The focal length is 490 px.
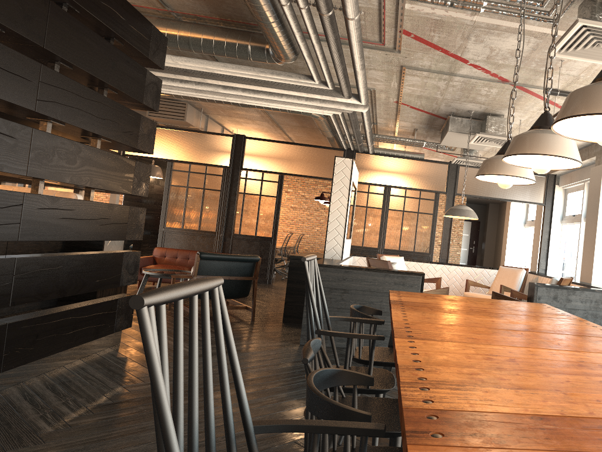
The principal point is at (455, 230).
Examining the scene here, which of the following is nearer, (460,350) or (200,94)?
(460,350)

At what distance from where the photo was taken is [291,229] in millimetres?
13548

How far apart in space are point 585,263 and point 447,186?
2990 millimetres

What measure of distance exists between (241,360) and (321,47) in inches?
109

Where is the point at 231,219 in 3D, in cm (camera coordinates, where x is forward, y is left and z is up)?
(880, 404, 20)

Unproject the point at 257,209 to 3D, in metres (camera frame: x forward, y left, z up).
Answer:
(9.88, 4.01, 0.43)

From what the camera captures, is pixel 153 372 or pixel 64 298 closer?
pixel 153 372

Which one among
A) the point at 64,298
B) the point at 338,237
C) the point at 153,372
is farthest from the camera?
the point at 338,237

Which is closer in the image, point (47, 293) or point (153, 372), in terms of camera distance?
point (153, 372)

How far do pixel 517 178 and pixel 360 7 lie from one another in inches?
92.0

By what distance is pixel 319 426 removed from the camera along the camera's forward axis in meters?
1.10

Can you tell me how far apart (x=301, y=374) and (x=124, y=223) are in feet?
6.33

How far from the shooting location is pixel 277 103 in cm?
632

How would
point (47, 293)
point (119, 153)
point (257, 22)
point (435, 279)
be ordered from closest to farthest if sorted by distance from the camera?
point (47, 293) → point (257, 22) → point (435, 279) → point (119, 153)

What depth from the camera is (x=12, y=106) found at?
2.83 metres

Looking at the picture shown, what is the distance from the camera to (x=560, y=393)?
127cm

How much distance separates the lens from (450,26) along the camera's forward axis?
14.4ft

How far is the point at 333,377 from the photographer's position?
5.00 ft

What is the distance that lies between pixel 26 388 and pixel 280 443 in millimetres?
1763

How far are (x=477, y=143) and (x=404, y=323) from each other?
18.2ft

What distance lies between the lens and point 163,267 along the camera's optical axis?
756 centimetres

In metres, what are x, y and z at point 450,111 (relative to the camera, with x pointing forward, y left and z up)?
(7.19, 0.09, 1.75)

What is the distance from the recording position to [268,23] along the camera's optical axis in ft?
12.8
